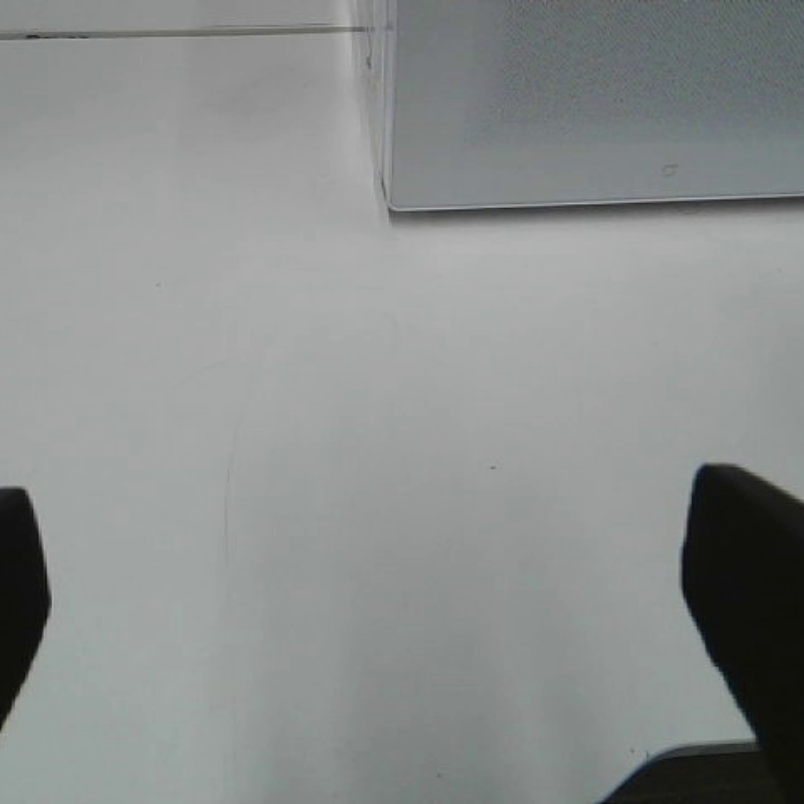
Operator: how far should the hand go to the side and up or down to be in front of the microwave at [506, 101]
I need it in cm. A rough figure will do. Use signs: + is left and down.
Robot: -8, -5
